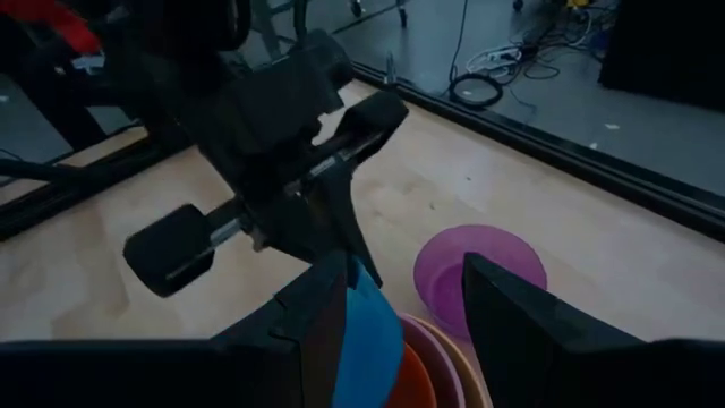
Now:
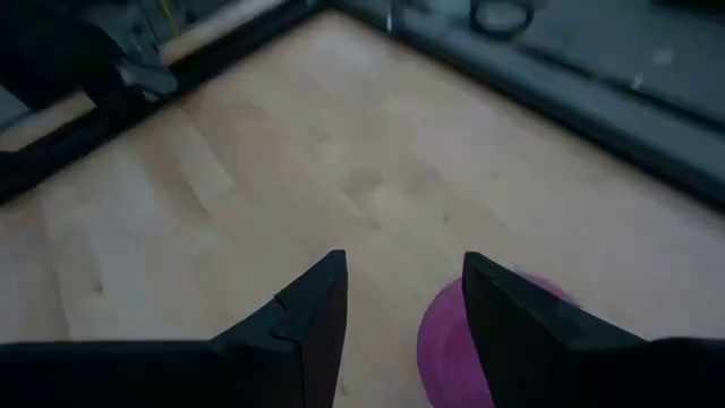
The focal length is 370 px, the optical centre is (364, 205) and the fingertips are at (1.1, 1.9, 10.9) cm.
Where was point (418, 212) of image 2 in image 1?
[412, 204]
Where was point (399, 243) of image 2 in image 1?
[397, 224]
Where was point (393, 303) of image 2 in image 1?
[394, 262]
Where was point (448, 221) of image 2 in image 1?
[434, 209]
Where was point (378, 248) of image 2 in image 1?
[382, 228]
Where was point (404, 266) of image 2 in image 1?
[402, 239]
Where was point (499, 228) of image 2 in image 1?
[474, 213]
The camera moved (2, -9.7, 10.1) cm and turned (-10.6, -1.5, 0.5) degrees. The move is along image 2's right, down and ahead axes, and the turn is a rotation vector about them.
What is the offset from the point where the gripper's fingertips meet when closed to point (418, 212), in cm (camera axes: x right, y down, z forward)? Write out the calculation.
Match in image 1: (412, 204)
Lens distortion: small
Without the rotation = (412, 204) rotated by (10.6, 1.5, -0.5) degrees = (423, 134)
Disparity in y = 134 - 212 = -78 px
Pixels from centre = 134 - 205 = -71 px
Depth = (focal length * move down - pixels from centre * move ahead) / disparity = (370 * (-9.7) - (-71) * 10.1) / (-78) = (-3589 - (-717.1)) / (-78) = -2871.9 / (-78) = 36.8 cm
Right of the camera = (x - centre x) * depth / focal length = (418 - 364) * 36.8 / 370 = 5.4 cm
Down from the camera = (y - centre y) * depth / focal length = (212 - 205) * 36.8 / 370 = 0.7 cm
Offset = (right, down, depth) - fingertips = (5.4, 0.7, 36.8) - (1.1, 1.9, 10.9) = (4.3, -1.2, 25.9) cm
Would closing now pinch that exact spot? no
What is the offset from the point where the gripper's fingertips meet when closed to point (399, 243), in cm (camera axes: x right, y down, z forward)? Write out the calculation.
Match in image 1: (397, 224)
Lens distortion: small
Without the rotation = (397, 224) rotated by (10.6, 1.5, -0.5) degrees = (407, 155)
Disparity in y = 155 - 243 = -88 px
Pixels from centre = 155 - 205 = -50 px
Depth = (focal length * move down - pixels from centre * move ahead) / disparity = (370 * (-9.7) - (-50) * 10.1) / (-88) = (-3589 - (-505)) / (-88) = -3084 / (-88) = 35.0 cm
Right of the camera = (x - centre x) * depth / focal length = (399 - 364) * 35.0 / 370 = 3.3 cm
Down from the camera = (y - centre y) * depth / focal length = (243 - 205) * 35.0 / 370 = 3.6 cm
Offset = (right, down, depth) - fingertips = (3.3, 3.6, 35.0) - (1.1, 1.9, 10.9) = (2.2, 1.7, 24.1) cm
Would closing now pinch that exact spot? no
